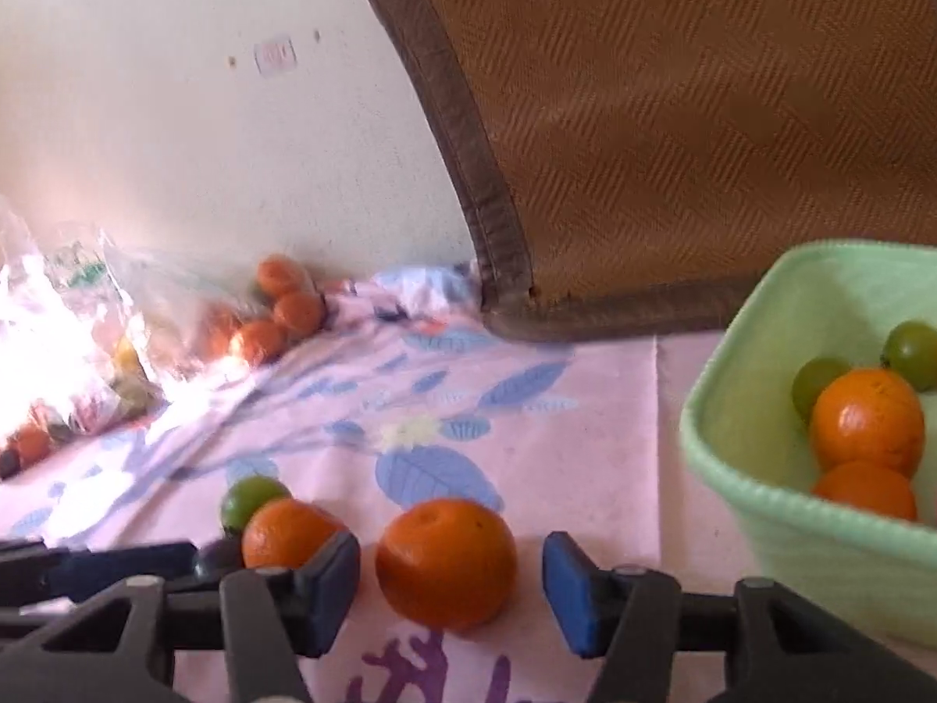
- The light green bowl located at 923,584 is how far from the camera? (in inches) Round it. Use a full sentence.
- The distance from the camera to the light green bowl located at 923,584 is 3 inches.
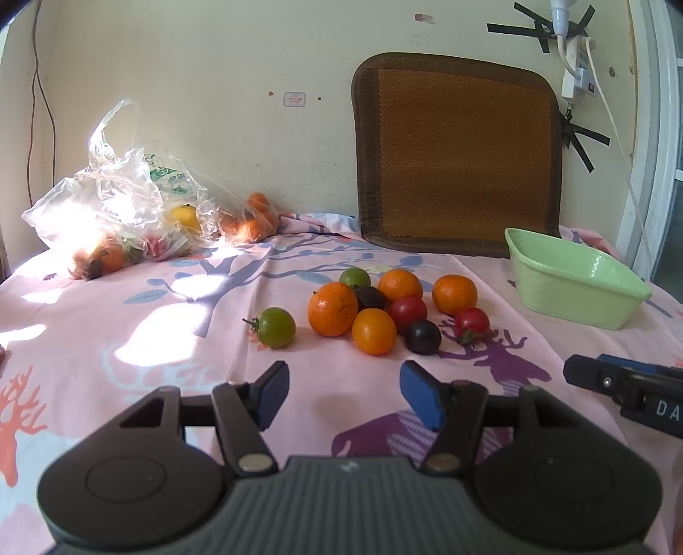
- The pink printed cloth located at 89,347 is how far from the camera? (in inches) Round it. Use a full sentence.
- The distance from the camera to the pink printed cloth located at 89,347 is 7 inches.
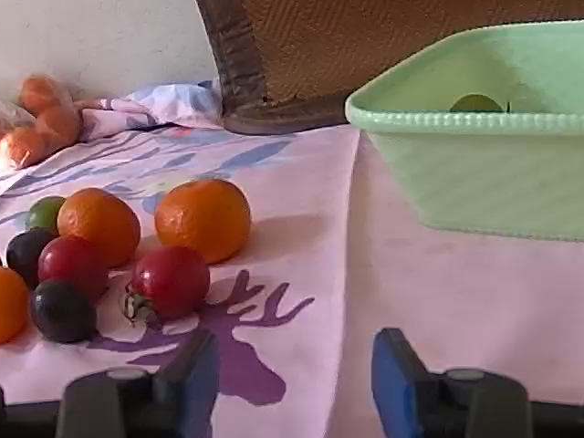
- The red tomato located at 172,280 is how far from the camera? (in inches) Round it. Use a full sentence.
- The distance from the camera to the red tomato located at 172,280 is 9 inches.
